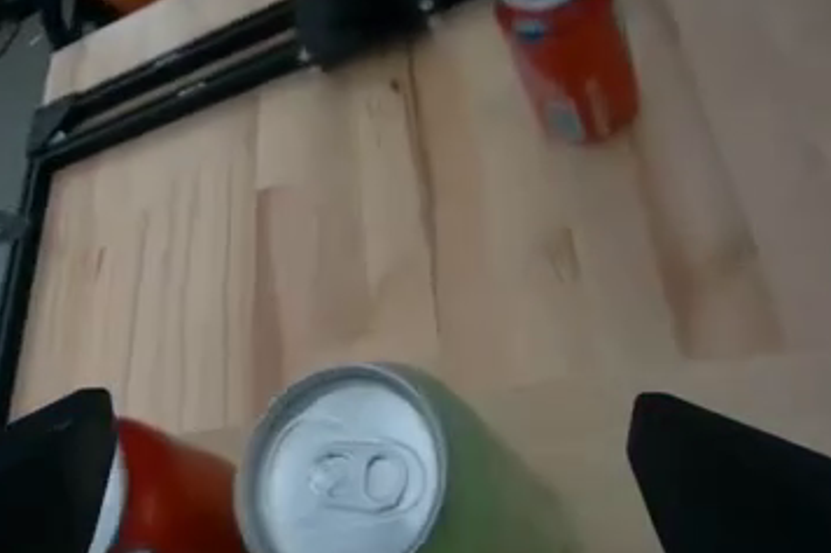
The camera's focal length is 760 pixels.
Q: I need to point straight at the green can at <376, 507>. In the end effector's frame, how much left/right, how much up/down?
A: 0.5 centimetres to the right and 4.8 centimetres down
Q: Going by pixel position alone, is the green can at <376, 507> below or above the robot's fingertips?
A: below
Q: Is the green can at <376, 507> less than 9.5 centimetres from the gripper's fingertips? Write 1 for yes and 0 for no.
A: 1
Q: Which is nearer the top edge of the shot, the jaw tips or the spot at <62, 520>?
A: the jaw tips
